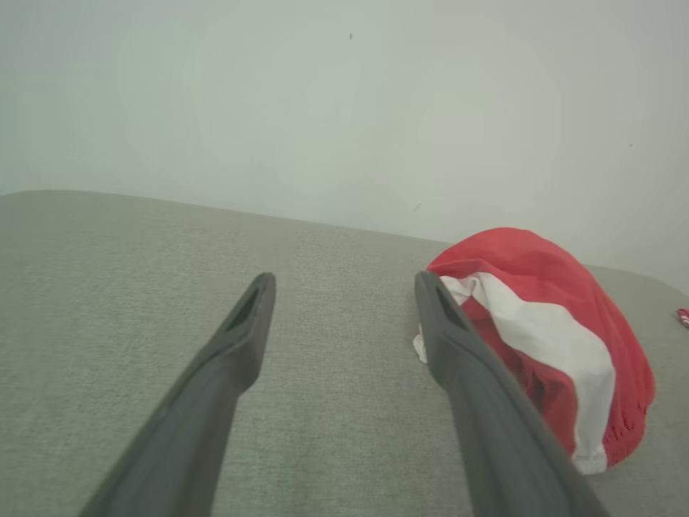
(1) 10 inches: is the garment at [550, 338] farther than that from the camera?
Solution: no
(2) 30 inches: is the spot at [334, 63] farther than that from the camera?
Solution: no
(3) 6.9 inches: is the spot at [238, 226] farther than that from the camera?
Solution: yes
(4) 9 inches: is the spot at [330, 156] farther than that from the camera?
Solution: yes
(5) 50 inches: is the spot at [685, 104] farther than that from the camera?
Solution: no
(6) 25 inches: is the spot at [420, 357] farther than that from the camera?
Solution: no
(7) Could you estimate how far the spot at [658, 44] is from the camera in inches?
Solution: 23.2
